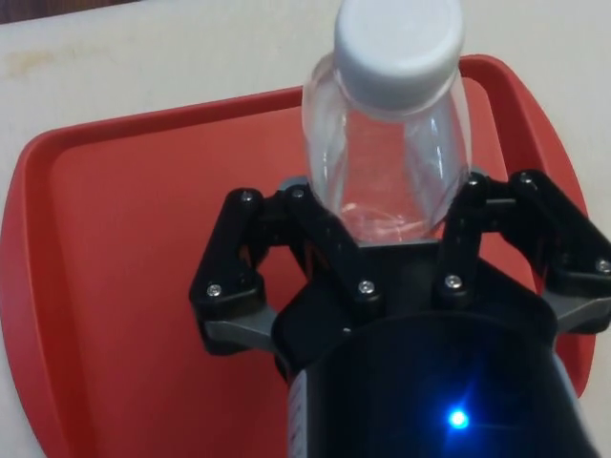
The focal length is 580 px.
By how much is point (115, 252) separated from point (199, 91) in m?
0.129

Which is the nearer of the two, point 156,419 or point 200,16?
point 156,419

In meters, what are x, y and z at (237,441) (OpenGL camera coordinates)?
(-0.048, -0.137, -0.394)

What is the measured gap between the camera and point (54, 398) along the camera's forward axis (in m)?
0.369

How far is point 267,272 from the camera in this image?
16.02 inches

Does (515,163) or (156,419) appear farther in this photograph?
(515,163)

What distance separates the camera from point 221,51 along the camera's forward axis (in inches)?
16.66

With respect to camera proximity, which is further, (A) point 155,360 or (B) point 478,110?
(B) point 478,110

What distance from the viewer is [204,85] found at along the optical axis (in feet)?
1.374

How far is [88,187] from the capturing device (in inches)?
15.91

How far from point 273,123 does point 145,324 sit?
168 millimetres

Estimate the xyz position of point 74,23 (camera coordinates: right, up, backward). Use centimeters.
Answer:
(-16.6, 15.4, -41.8)

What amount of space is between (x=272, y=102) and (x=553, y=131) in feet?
0.652

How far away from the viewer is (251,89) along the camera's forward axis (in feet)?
1.381

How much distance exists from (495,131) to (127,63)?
272mm

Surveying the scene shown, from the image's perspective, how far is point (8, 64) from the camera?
41.0cm

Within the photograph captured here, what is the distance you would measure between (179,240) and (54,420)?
138 millimetres

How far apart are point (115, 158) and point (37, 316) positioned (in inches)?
4.62

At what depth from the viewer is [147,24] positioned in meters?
0.421

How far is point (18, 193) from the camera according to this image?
380 mm

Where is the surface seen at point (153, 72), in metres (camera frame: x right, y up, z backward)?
(-0.110, 0.119, -0.417)
